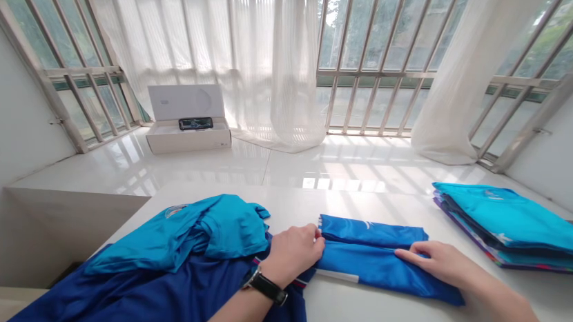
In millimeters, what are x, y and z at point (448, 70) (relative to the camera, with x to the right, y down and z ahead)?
(652, -483, 851)

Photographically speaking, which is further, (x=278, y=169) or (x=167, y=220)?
(x=278, y=169)

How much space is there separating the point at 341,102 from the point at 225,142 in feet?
2.134

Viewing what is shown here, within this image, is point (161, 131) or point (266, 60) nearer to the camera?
point (266, 60)

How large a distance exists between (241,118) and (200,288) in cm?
99.3

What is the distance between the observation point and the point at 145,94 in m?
1.073

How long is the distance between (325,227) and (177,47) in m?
1.157

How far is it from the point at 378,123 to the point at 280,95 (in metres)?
0.586

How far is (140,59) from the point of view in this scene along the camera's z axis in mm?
949

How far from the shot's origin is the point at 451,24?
0.813 m

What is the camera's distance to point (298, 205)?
1.489 m

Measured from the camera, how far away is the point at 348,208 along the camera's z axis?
555 millimetres

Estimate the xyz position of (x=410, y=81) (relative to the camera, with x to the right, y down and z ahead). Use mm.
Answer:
(614, -526, 1047)

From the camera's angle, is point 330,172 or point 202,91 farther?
point 202,91

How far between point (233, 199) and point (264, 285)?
245mm

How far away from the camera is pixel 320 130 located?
3.522 ft

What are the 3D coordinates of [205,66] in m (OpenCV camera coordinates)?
(-0.394, -0.609, 0.965)

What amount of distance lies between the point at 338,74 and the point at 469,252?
0.958 metres

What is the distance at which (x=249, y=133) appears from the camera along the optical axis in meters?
1.169

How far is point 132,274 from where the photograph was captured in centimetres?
35.0

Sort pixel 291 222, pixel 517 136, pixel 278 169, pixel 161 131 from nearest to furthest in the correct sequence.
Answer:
pixel 517 136
pixel 161 131
pixel 278 169
pixel 291 222

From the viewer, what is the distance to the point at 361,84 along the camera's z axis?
1.032 metres

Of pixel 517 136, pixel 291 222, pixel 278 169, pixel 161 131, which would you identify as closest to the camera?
pixel 517 136
